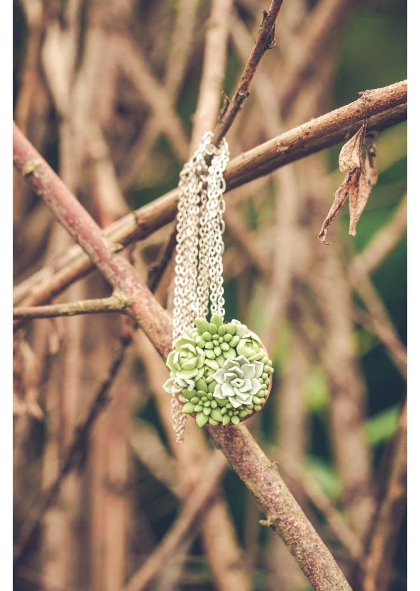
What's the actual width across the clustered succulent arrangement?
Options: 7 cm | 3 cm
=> 3 cm
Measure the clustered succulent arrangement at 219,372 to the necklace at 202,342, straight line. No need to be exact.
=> 1 cm.
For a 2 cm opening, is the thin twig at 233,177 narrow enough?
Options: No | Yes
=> Yes
